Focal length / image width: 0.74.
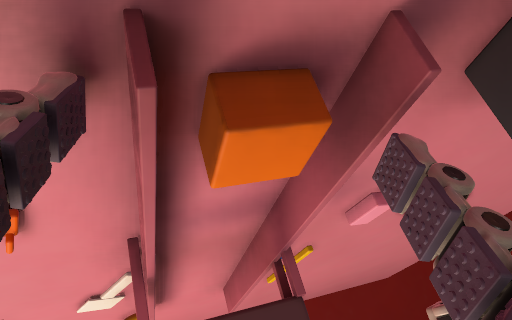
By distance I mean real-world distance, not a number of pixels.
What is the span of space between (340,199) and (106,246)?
0.667 ft

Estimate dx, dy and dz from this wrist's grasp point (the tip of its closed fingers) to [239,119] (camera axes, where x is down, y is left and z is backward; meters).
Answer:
(-0.005, 0.001, -0.001)

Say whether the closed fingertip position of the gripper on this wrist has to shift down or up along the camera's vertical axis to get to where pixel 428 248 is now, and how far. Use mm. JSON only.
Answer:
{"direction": "down", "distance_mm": 39}

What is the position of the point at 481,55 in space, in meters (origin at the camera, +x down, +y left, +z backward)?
(-0.056, -0.120, -0.204)

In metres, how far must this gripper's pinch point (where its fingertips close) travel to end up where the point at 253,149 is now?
0.016

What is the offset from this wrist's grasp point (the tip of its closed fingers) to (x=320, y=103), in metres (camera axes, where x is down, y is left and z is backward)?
(-0.013, -0.033, -0.016)

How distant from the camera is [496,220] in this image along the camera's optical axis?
110mm

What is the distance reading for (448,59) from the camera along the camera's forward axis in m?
0.203

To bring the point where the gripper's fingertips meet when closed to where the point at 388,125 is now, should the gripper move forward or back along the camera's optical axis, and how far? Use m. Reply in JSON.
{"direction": "forward", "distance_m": 0.022}

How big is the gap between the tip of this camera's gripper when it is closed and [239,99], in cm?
1.5

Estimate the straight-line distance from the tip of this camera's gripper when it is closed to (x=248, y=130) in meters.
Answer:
0.002

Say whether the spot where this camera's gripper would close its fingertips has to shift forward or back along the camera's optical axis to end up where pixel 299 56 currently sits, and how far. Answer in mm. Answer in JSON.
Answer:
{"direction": "forward", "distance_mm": 19}

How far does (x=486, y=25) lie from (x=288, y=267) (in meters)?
0.212

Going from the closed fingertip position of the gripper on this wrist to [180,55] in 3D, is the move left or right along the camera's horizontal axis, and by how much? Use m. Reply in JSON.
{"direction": "left", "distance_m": 0.024}

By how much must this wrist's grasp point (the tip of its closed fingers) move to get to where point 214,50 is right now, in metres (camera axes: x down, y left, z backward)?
(-0.032, 0.011, -0.002)

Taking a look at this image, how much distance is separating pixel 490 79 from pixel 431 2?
0.067m

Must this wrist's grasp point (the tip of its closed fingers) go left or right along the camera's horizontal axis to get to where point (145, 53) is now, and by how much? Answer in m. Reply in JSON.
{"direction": "left", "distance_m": 0.028}

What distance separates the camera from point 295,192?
271mm

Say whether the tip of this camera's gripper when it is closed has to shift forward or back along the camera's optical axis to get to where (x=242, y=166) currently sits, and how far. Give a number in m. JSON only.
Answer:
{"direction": "forward", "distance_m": 0.024}

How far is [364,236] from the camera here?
1.677 feet
